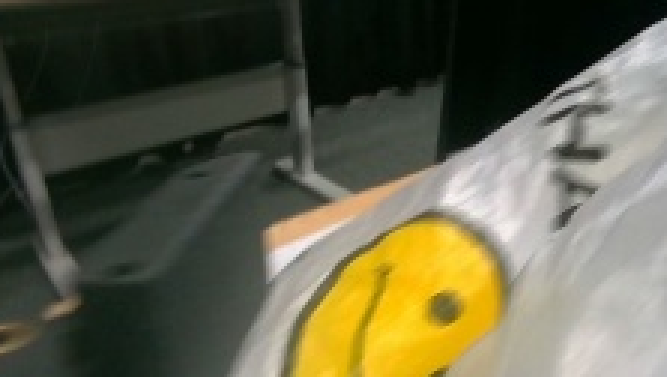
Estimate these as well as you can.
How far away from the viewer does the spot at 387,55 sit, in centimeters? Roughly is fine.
It's roughly 273 cm from the lens.

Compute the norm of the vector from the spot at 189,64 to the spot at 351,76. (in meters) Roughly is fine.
0.73 m or so.

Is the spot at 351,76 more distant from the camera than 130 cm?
Yes.

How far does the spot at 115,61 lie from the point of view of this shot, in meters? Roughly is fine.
2.05 m or so.

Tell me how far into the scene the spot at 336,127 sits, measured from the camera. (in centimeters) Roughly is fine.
Around 259 cm.

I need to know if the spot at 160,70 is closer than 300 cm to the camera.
Yes.

